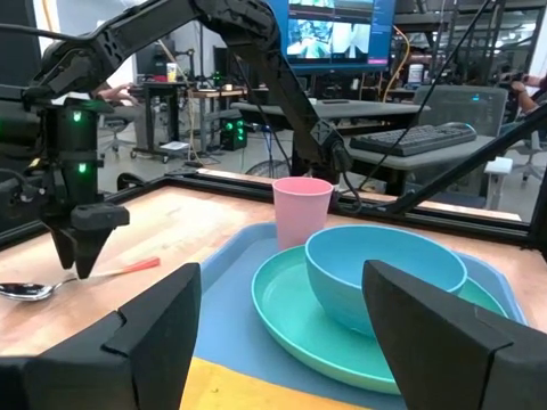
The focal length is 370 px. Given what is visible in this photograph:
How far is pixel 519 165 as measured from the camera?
3732 mm

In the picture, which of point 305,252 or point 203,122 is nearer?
point 305,252

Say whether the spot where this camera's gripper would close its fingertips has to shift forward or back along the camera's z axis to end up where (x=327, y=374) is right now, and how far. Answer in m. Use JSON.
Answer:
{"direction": "forward", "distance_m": 0.196}

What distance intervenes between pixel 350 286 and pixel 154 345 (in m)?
0.268

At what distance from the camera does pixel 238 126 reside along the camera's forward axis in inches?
218.81

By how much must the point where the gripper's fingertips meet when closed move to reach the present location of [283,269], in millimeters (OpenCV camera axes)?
(10, 60, 350)

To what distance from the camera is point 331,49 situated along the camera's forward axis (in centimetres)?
140.9

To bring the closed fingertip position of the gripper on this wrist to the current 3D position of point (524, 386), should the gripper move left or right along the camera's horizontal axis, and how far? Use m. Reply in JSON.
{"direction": "right", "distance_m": 0.034}

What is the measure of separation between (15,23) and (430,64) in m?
3.354

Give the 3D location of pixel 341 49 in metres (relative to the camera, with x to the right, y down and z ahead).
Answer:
(0.258, -0.600, 1.453)

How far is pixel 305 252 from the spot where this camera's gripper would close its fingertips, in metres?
0.262

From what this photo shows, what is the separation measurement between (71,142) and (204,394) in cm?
28.9

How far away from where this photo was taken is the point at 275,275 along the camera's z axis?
1.470 ft

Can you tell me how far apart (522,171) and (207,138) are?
12.424 feet

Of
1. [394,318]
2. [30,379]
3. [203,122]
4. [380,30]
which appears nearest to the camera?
[30,379]

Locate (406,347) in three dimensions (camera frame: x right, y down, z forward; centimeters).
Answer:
(3.0, 3.3, 8.6)

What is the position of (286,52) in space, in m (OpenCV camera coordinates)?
(0.041, -0.513, 1.255)

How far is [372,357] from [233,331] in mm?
137

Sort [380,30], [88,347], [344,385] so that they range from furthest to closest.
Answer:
1. [380,30]
2. [344,385]
3. [88,347]

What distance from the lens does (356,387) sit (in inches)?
12.48

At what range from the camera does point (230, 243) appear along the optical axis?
20.95 inches

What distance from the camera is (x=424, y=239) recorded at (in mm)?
414

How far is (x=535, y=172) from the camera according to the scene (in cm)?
363.1

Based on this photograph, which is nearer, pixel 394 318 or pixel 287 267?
pixel 394 318

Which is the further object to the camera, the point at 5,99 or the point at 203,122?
the point at 203,122

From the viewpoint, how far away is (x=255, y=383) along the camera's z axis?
31.2cm

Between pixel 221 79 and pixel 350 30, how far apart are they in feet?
13.534
